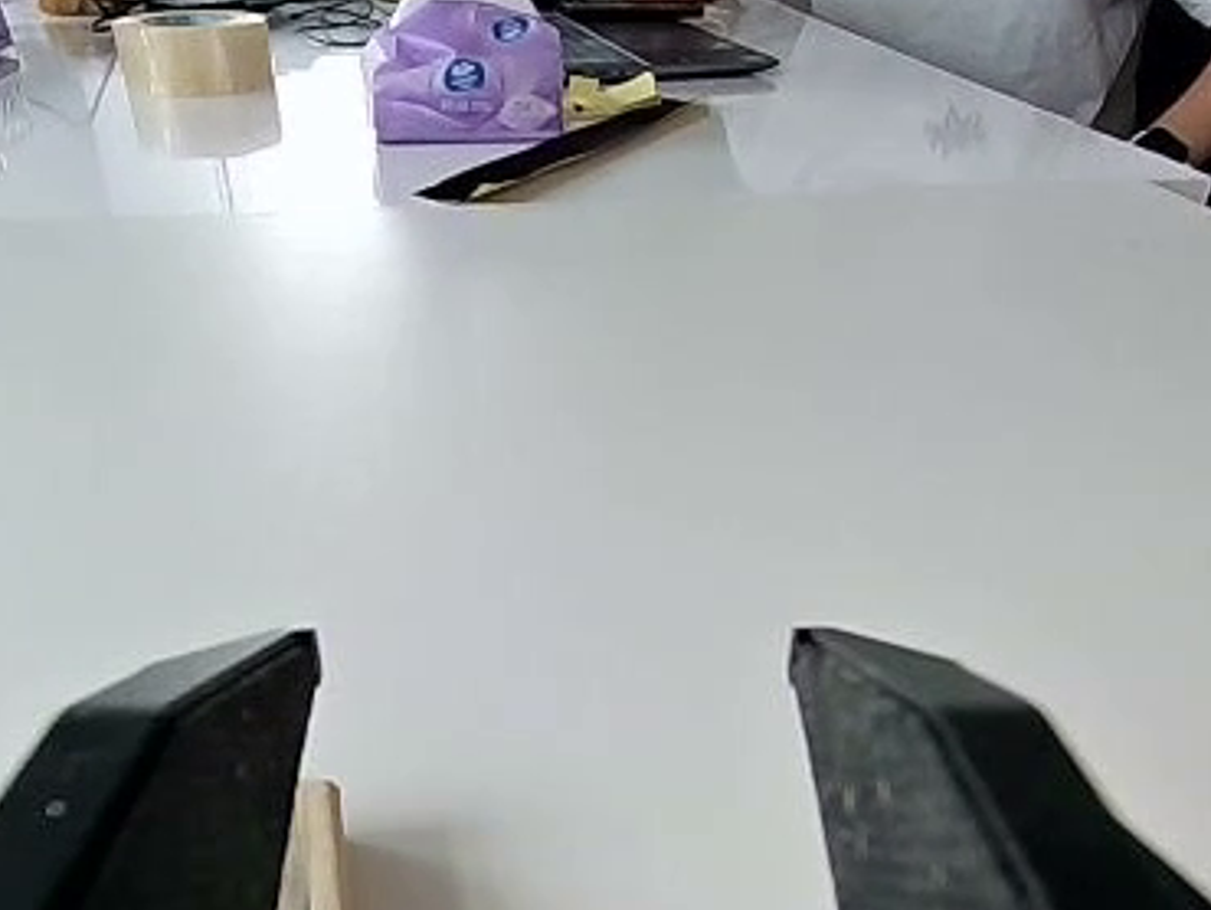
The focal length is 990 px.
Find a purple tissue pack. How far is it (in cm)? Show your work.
Position in the image: (466, 70)
Endpoints: (364, 65), (564, 65)
Size in the image = 564 − 364 = 200 px
Physical size ≈ 11.6 cm
Depth = focal length × physical size / size in the image = 990 × 11.6 / 200 = 57.4 cm
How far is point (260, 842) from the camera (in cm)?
8.9
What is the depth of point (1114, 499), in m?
0.267
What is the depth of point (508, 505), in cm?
27.0
